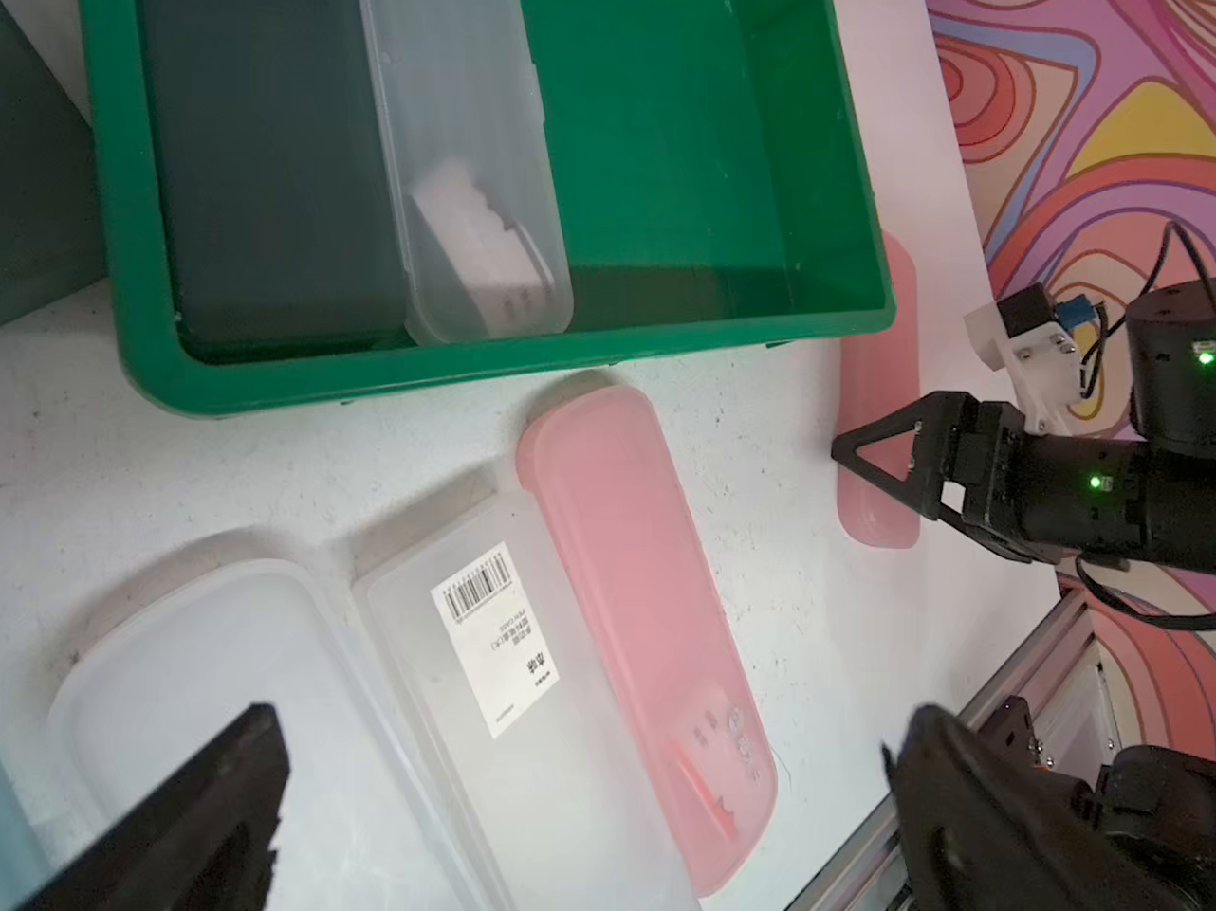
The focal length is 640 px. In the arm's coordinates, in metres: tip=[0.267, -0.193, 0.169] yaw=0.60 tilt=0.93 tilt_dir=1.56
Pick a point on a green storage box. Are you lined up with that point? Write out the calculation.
Green storage box: pixel (362, 379)
Spot straight below the gripper: (318, 641)
Gap right in the picture ≈ -0.009 m (measured in the arm's xy plane; from this camera angle, the point appears right of the landing spot)
Gap up in the picture ≈ 0.070 m
Picture right, in the arm's axes = (cos(yaw), sin(yaw)) = (cos(0.60), sin(0.60)) = (0.825, 0.565)
Picture up, in the arm's axes = (-sin(yaw), cos(yaw)) = (-0.565, 0.825)
Move = gap right × picture right + gap up × picture up = -0.009 × (0.825, 0.565) + 0.070 × (-0.565, 0.825) = (-0.047, 0.053) m
Goal = tip + move = (0.267, -0.193) + (-0.047, 0.053) = (0.220, -0.140) m
Distance to move = √((-0.047)² + 0.053²) = 0.071 m
Lined up (within 0.02 m)? 0.071 ≥ 0.02, so no
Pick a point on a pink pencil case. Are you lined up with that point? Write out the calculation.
Pink pencil case: pixel (872, 373)
Spot straight below the gripper: (318, 641)
Gap right in the picture ≈ 0.372 m
Gap up in the picture ≈ 0.143 m
Picture right, in the arm's axes = (cos(yaw), sin(yaw)) = (cos(0.60), sin(0.60)) = (0.825, 0.565)
Picture up, in the arm's axes = (-sin(yaw), cos(yaw)) = (-0.565, 0.825)
Move = gap right × picture right + gap up × picture up = 0.372 × (0.825, 0.565) + 0.143 × (-0.565, 0.825) = (0.226, 0.328) m
Goal = tip + move = (0.267, -0.193) + (0.226, 0.328) = (0.493, 0.135) m
Distance to move = √(0.226² + 0.328²) = 0.398 m
Lined up (within 0.02 m)? 0.398 ≥ 0.02, so no
